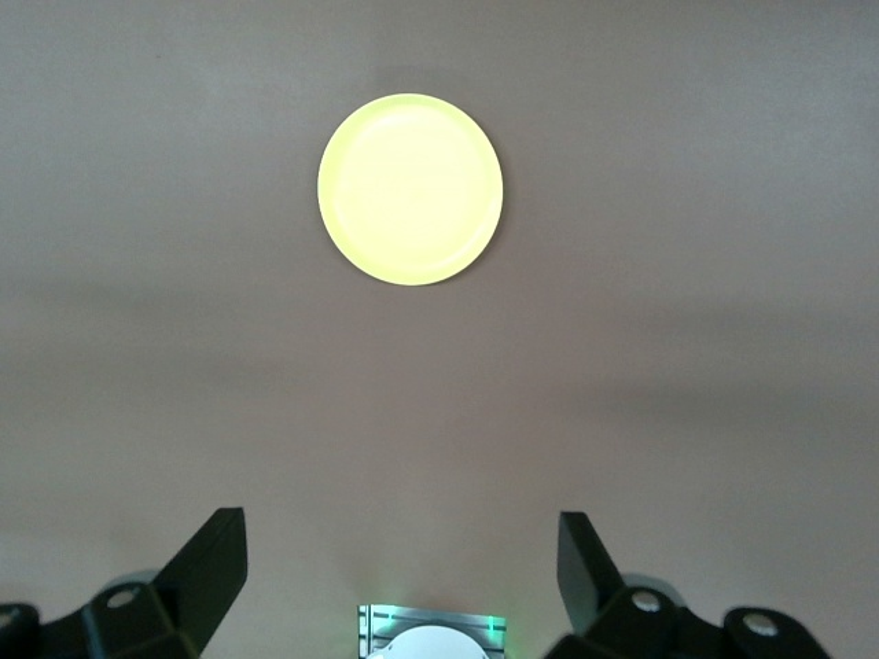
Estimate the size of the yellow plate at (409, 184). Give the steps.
Physical size ≈ 18.6 cm
Edges: (343, 122), (477, 256)
Apparent size = √((477 − 343)² + (256 − 122)²) = 190 px
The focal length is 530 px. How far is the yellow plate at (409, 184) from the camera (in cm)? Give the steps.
Distance = focal length × physical size / apparent size = 530 × 18.6 / 190 = 51.9 cm
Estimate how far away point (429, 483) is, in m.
0.637
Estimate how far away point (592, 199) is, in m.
0.531
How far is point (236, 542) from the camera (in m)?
0.144
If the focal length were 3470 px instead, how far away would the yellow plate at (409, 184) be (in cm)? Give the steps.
Distance = focal length × physical size / apparent size = 3470 × 18.6 / 190 = 339.7 cm
